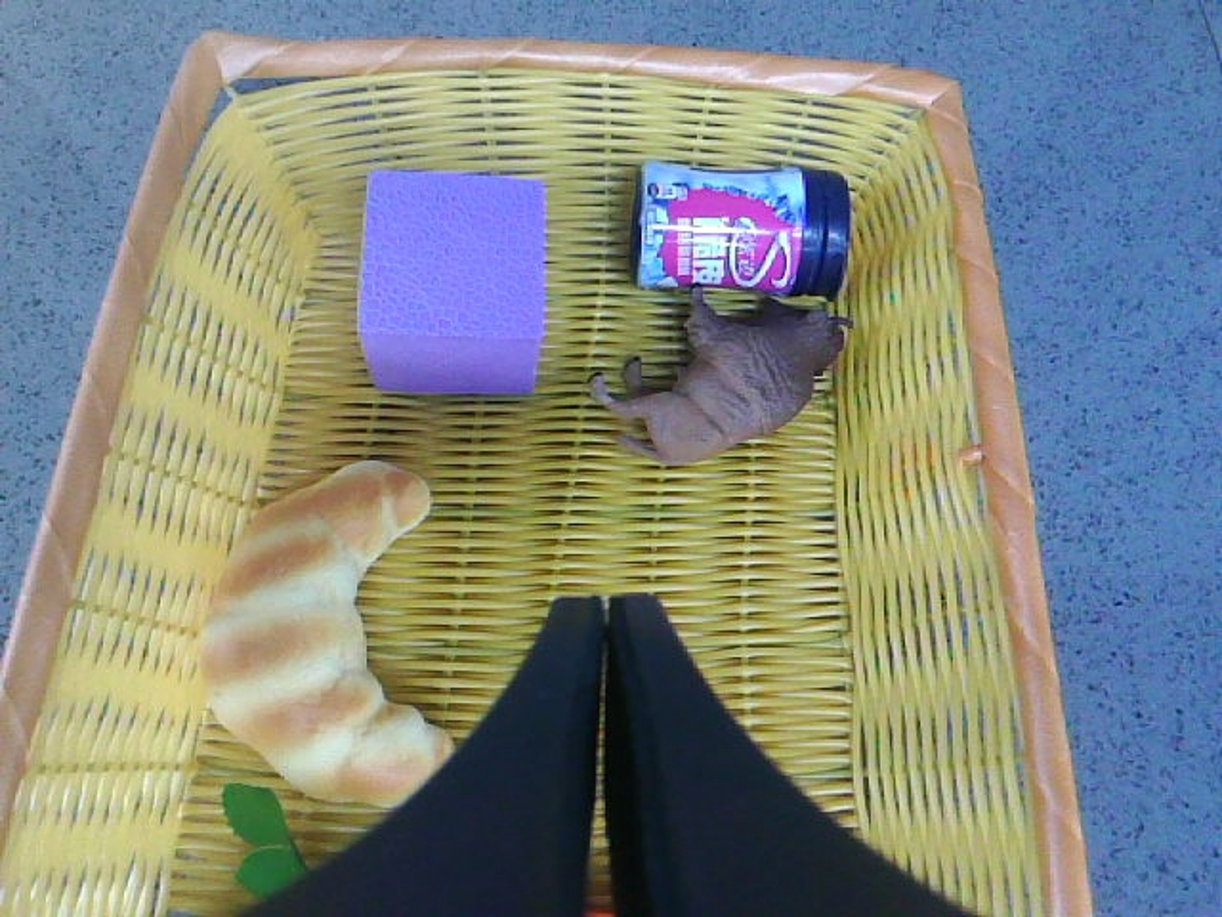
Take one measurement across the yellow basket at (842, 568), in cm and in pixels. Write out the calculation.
Actual size ≈ 29.2 cm
Edges: (56, 474), (1028, 474)
Size in the image = 1028 − 56 = 972 px
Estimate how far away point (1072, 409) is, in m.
0.378
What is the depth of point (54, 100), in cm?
40.9
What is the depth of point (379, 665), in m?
0.322
